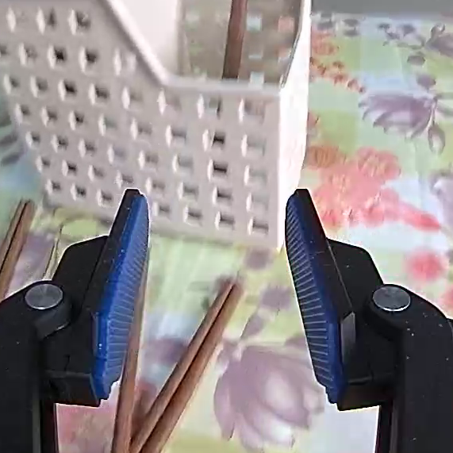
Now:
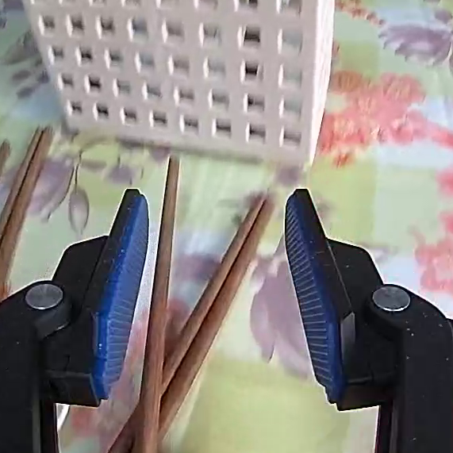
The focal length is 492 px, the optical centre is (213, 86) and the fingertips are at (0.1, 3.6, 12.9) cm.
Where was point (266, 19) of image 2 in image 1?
[231, 126]
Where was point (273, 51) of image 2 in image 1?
[238, 153]
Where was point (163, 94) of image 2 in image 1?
[135, 183]
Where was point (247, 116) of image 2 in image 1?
[216, 206]
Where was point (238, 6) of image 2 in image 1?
[202, 113]
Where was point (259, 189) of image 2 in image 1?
[229, 272]
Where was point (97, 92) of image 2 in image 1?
[74, 175]
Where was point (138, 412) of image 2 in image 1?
out of view
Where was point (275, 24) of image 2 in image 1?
[239, 131]
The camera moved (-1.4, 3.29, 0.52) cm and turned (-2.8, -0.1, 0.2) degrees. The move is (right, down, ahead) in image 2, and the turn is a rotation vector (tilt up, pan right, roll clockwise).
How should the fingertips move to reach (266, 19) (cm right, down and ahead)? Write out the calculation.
Same point in image 1: (231, 126)
Lens distortion: small
With the camera's turn undone = (231, 126) rotated by (2.8, 0.1, -0.2) degrees = (232, 102)
Disparity in y = 102 - 19 = 83 px
Pixels from centre = 102 - 86 = 16 px
Depth = (focal length × move down - pixels from centre × move ahead) / disparity = (492 × 3.29 - 16 × 0.52) / 83 = (1618.68 - 8.32) / 83 = 1610.36 / 83 = 19.4 cm
Right of the camera = (x - centre x) × depth / focal length = (266 - 213) × 19.4 / 492 = 2.1 cm
Down from the camera = (y - centre y) × depth / focal length = (19 - 86) × 19.4 / 492 = -2.6 cm
From the fingertips = (right, down, depth) - fingertips = (2.1, -2.6, 19.4) - (0.1, 3.6, 12.9) = (2.0, -6.2, 6.5) cm
Between the fingers? no
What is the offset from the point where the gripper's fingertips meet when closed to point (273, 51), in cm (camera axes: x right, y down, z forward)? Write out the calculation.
Same point in image 1: (238, 153)
Lens distortion: small
With the camera's turn undone = (238, 153) rotated by (2.8, 0.1, -0.2) degrees = (239, 129)
Disparity in y = 129 - 51 = 78 px
Pixels from centre = 129 - 86 = 43 px
Depth = (focal length × move down - pixels from centre × move ahead) / disparity = (492 × 3.29 - 43 × 0.52) / 78 = (1618.68 - 22.36) / 78 = 1596.32 / 78 = 20.5 cm
Right of the camera = (x - centre x) × depth / focal length = (273 - 213) × 20.5 / 492 = 2.5 cm
Down from the camera = (y - centre y) × depth / focal length = (51 - 86) × 20.5 / 492 = -1.5 cm
From the fingertips = (right, down, depth) - fingertips = (2.5, -1.5, 20.5) - (0.1, 3.6, 12.9) = (2.4, -5.1, 7.6) cm
Between the fingers? no
